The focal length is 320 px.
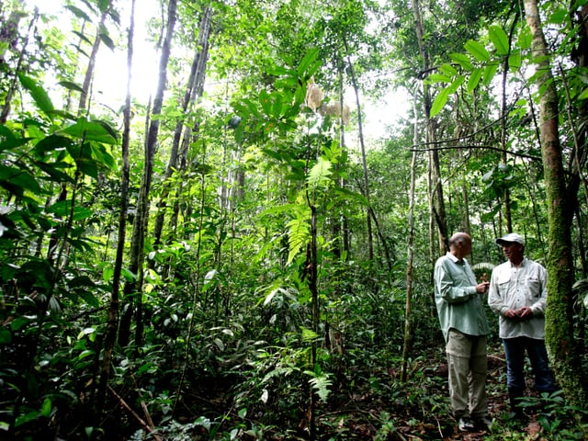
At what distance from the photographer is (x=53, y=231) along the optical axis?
1637 mm

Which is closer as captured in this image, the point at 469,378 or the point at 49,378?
the point at 49,378

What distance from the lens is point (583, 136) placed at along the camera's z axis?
244 centimetres

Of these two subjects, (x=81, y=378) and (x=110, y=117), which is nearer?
(x=81, y=378)

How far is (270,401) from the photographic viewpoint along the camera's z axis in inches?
105

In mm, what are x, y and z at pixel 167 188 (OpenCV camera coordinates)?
(-1316, -330, 3346)

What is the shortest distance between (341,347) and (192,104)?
375cm

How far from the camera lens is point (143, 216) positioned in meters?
2.35

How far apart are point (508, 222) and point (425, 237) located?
662 cm

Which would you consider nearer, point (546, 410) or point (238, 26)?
point (546, 410)

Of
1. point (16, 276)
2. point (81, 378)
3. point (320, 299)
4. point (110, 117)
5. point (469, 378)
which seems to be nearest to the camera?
point (16, 276)

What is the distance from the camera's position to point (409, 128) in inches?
444

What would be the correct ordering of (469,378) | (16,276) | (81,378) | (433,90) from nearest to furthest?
(16,276) → (81,378) → (469,378) → (433,90)

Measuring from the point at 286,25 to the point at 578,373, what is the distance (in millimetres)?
8320

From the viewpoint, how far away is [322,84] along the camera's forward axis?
29.8 feet

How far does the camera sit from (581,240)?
3.05 m

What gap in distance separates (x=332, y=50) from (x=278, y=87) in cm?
699

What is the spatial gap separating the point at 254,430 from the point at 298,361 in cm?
51

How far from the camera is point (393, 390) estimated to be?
353 centimetres

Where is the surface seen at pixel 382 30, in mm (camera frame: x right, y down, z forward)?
(2203, -4715, 7980)

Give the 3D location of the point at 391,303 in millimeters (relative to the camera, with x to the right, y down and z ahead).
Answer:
(1615, 1372, 5301)

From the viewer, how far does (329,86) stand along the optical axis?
924 cm

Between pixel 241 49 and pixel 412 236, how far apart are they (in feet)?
15.8
